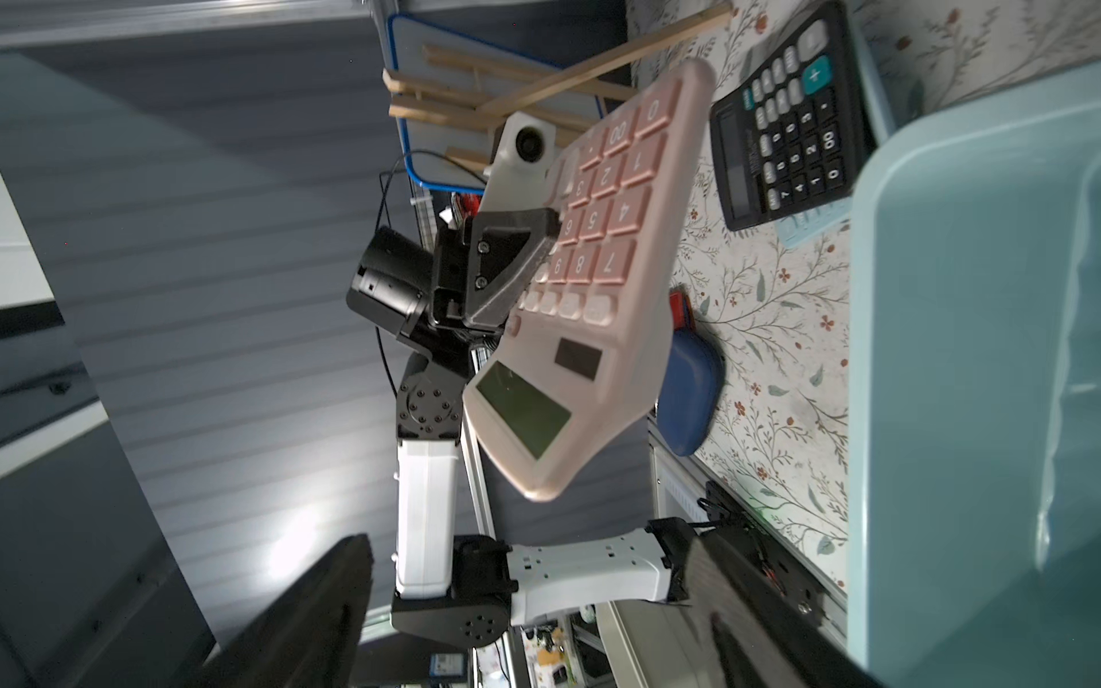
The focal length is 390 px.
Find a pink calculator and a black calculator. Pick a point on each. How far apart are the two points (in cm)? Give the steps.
Pink calculator: pixel (571, 376), depth ~ 14.0 cm
Black calculator: pixel (793, 141), depth ~ 29.9 cm
Difference across the image ~ 24.3 cm
Depth difference = 29.9 - 14.0 = 15.9 cm
Distance = sqrt(difference across the image**2 + depth difference**2) = sqrt(24.3**2 + 15.9**2) = 29.0 cm
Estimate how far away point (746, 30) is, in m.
0.384
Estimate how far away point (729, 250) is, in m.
0.471
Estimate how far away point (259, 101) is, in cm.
56.4
